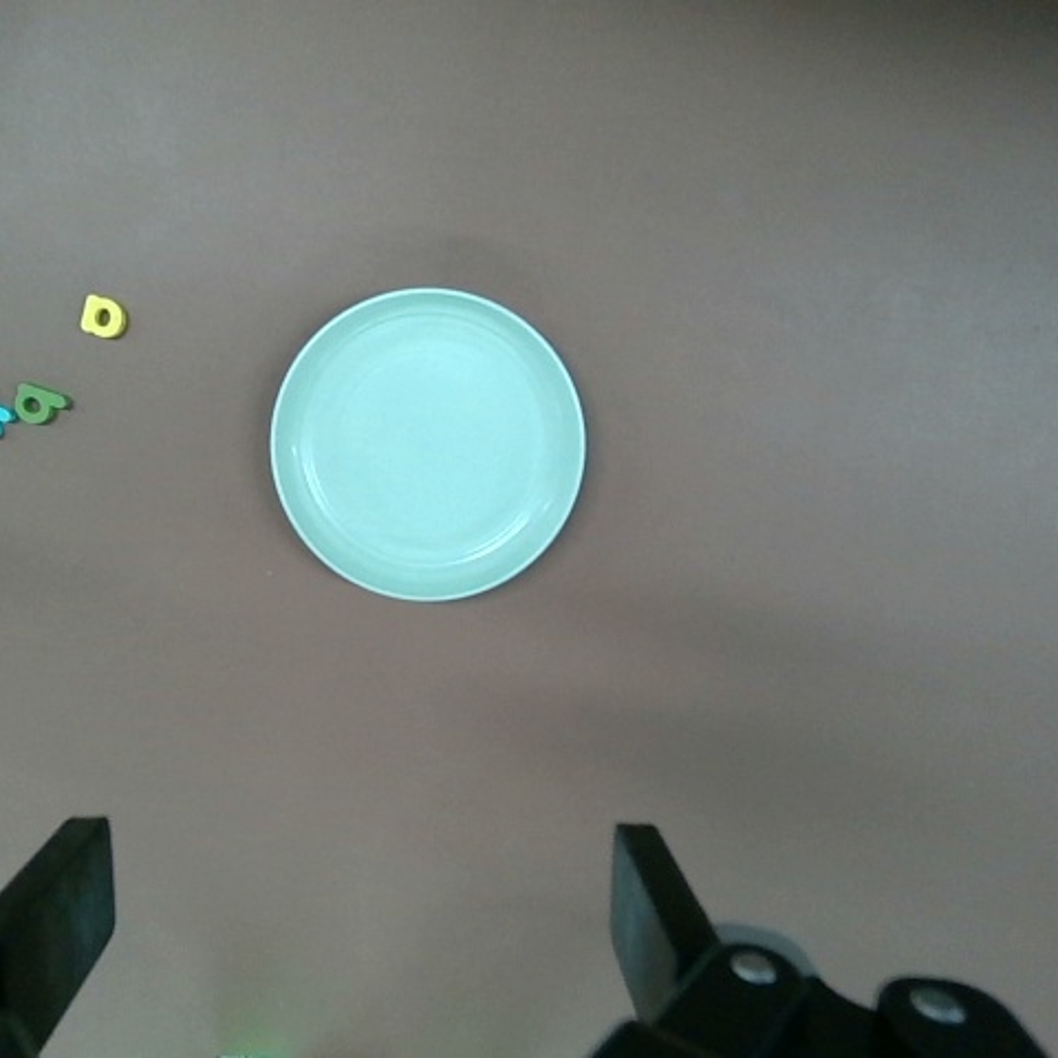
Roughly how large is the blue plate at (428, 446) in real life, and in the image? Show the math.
True span ~ 19.9 cm
Opposite edges: (272, 445), (585, 445)
Span in the image = 585 - 272 = 313 px
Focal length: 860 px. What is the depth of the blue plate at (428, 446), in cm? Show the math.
Distance = focal length * true span / span in the image = 860 * 19.9 / 313 = 54.7 cm
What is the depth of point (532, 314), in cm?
54.5
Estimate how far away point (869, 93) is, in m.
0.512
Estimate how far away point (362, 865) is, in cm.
63.4
